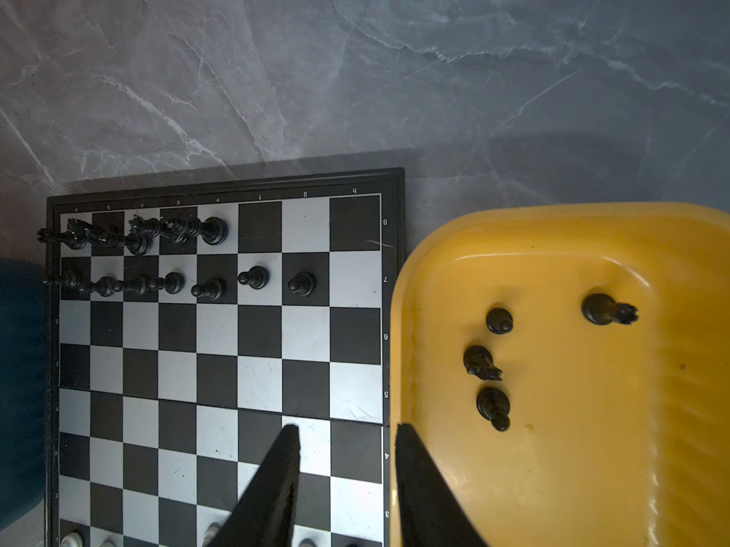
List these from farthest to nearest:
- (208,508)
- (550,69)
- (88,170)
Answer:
(88,170), (208,508), (550,69)

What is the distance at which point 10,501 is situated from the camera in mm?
243

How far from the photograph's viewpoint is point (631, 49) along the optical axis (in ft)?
0.645

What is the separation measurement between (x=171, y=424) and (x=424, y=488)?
0.795ft

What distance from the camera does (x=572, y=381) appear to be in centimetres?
20.1

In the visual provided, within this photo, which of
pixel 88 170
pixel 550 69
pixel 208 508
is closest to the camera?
pixel 550 69

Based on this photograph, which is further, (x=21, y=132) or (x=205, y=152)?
(x=21, y=132)

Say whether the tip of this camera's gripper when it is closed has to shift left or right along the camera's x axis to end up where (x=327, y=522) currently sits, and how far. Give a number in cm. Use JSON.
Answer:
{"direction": "left", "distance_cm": 1.9}

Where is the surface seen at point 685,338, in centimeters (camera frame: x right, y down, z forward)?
(17.2, 3.3, 17.8)

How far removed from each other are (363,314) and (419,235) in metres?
0.065

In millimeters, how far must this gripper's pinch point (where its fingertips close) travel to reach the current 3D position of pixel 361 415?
120

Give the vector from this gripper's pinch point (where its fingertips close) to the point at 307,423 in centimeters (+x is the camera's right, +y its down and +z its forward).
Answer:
(-3.4, 5.0, 11.9)

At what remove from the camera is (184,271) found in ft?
0.760

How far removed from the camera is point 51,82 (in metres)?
0.282

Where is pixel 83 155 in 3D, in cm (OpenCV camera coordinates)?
(-26.9, -10.6, 27.5)

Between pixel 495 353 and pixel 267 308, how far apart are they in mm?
158

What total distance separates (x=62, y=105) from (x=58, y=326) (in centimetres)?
20.1

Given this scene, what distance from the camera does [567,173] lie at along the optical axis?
0.204 m

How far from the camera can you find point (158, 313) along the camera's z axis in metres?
0.236

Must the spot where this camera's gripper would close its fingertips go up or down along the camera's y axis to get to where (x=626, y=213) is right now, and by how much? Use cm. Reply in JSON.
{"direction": "up", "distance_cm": 7.2}

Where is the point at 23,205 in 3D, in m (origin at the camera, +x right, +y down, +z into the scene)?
(-0.349, -0.065, 0.290)

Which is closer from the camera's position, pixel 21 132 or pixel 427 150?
pixel 427 150

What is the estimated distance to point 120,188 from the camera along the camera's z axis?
268 millimetres

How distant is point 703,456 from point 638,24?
232mm

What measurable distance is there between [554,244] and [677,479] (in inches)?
5.36

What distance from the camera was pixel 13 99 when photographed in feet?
0.956

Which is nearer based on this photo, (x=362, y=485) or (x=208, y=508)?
(x=362, y=485)
